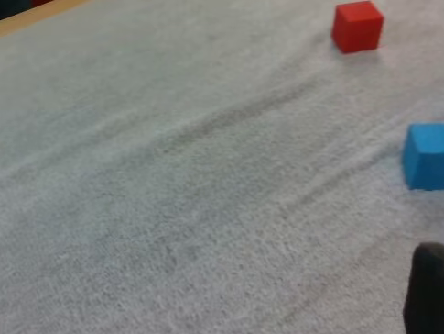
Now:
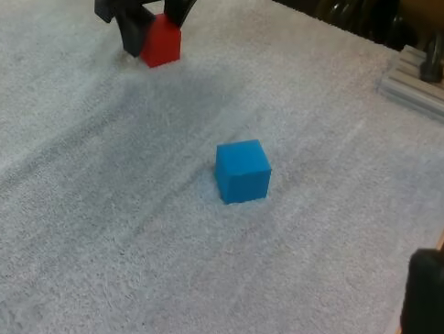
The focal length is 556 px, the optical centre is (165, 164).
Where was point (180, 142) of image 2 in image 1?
[366, 125]
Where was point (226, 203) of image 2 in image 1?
[411, 188]
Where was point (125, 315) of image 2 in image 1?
[280, 273]
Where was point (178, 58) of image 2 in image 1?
[375, 47]
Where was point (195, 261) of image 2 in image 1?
[366, 239]
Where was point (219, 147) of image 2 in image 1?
[412, 126]
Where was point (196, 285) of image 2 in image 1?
[364, 261]
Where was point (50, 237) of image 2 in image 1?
[215, 190]
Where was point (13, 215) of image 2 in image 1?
[183, 166]
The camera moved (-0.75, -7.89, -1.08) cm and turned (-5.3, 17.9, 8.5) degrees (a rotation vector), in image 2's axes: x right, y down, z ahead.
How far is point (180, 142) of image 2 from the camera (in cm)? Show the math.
Same point in image 1: (366, 125)
Lens distortion: small
Without the rotation = (366, 125) rotated by (5.3, -17.9, -8.5) degrees = (175, 61)
Parallax in y = 61 - 142 = -81 px
Pixels from centre = 61 - 164 = -103 px
Depth = (focal length × move down - pixels from centre × move ahead) / parallax = (556 × (-7.89) - (-103) × (-1.08)) / (-81) = (-4386.84 - 111.24) / (-81) = -4498.08 / (-81) = 55.5 cm
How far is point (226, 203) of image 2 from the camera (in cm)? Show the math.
Same point in image 1: (411, 188)
Lens distortion: small
Without the rotation = (411, 188) rotated by (5.3, -17.9, -8.5) degrees = (221, 115)
Parallax in y = 115 - 203 = -88 px
Pixels from centre = 115 - 164 = -49 px
Depth = (focal length × move down - pixels from centre × move ahead) / parallax = (556 × (-7.89) - (-49) × (-1.08)) / (-88) = (-4386.84 - 52.92) / (-88) = -4439.76 / (-88) = 50.5 cm
